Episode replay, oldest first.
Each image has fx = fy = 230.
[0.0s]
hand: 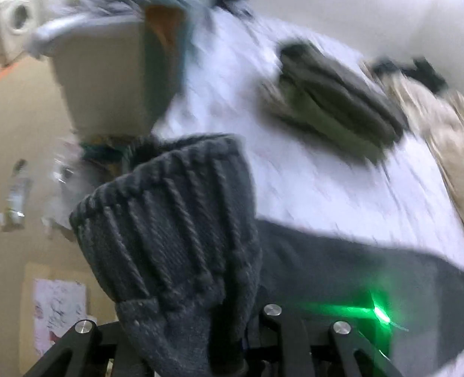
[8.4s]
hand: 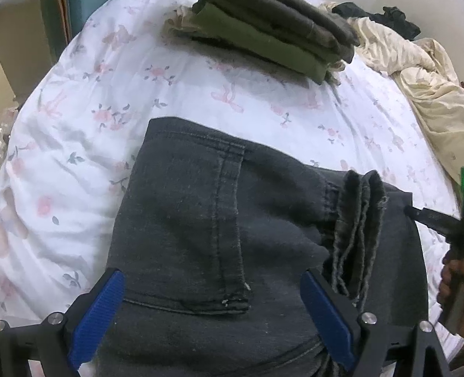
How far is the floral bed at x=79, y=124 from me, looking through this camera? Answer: about 0.213 m
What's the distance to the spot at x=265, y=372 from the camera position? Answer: about 0.133 m
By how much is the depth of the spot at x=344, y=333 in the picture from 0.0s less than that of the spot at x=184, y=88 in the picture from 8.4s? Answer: 0.224 m
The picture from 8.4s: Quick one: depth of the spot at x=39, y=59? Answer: about 0.352 m
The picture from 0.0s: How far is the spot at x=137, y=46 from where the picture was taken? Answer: about 0.454 m
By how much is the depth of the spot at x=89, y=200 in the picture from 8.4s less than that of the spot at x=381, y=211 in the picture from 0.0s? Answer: 0.223 m
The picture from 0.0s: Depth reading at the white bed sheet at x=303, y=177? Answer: about 0.385 m
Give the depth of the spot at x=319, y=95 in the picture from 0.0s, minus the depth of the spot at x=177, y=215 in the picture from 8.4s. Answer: 0.202 m
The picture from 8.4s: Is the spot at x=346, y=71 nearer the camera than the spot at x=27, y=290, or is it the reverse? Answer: the spot at x=27, y=290
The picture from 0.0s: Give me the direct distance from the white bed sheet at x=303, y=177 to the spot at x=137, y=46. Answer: about 0.488 m
